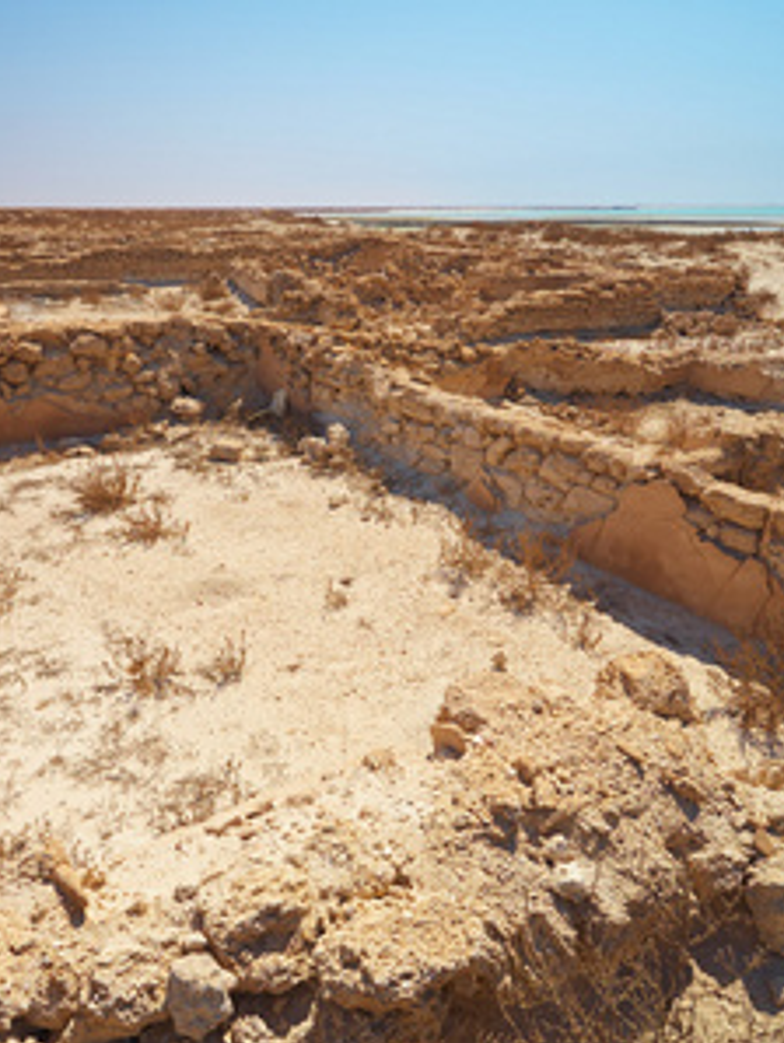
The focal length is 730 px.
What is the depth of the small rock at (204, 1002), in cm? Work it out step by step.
Opposite edges: (199, 953), (199, 1041)
Physical size ≈ 22.8 cm
Size in pixels = 1041 - 953 = 88 px
Depth = focal length × physical size / size in pixels = 730 × 22.8 / 88 = 189.1 cm
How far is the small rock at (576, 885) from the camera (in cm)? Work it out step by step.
Opposite edges: (549, 882), (596, 882)
Physical size ≈ 15.0 cm
Size in pixels = 596 - 549 = 47 px
Depth = focal length × physical size / size in pixels = 730 × 15.0 / 47 = 233.0 cm
